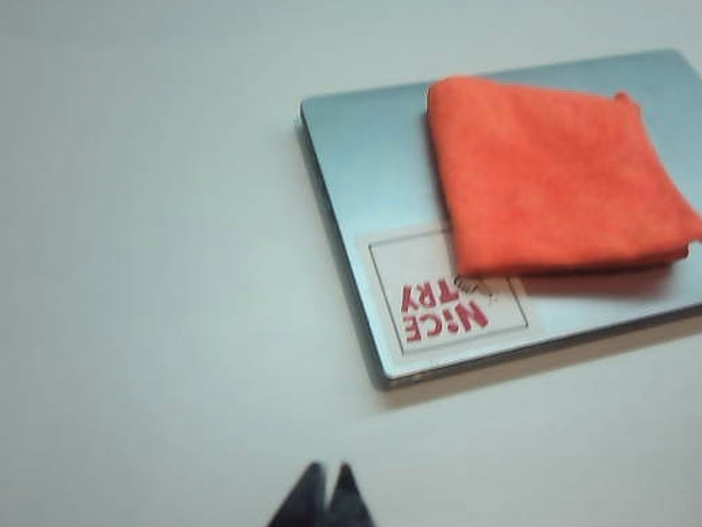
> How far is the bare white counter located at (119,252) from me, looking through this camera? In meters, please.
0.397 m
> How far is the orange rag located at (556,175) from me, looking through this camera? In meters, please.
0.398 m
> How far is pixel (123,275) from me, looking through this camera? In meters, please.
0.387 m
